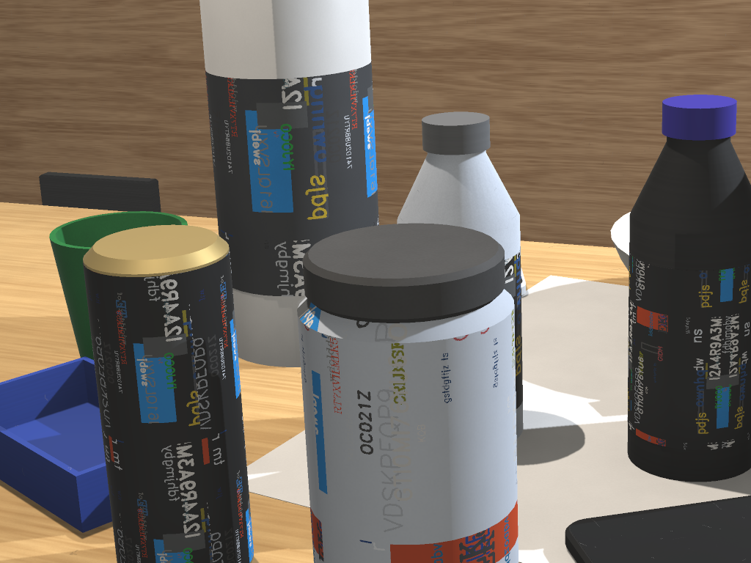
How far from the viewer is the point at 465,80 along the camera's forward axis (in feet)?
10.396

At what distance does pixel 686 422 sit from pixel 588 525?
0.074m

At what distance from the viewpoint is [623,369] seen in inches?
29.14

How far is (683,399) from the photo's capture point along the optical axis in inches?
23.77

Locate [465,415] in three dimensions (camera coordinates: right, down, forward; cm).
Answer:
(2.9, 4.4, 46.7)

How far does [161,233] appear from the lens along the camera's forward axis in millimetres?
532

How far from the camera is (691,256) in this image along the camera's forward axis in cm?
58.4

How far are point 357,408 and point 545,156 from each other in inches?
107.61

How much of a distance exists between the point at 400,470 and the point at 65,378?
0.294m

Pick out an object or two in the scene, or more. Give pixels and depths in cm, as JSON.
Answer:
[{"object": "jar", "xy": [409, 396], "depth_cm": 46.0}]

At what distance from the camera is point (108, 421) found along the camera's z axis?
52.6 cm

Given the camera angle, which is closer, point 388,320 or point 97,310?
point 388,320

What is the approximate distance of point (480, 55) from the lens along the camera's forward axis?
3.139 m

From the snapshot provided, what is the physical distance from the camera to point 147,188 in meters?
2.952

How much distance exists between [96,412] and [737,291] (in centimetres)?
31.8

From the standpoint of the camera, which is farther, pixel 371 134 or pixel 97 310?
pixel 371 134

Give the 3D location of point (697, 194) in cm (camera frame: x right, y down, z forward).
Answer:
(13.1, -3.5, 58.2)

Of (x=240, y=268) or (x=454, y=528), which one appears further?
(x=240, y=268)
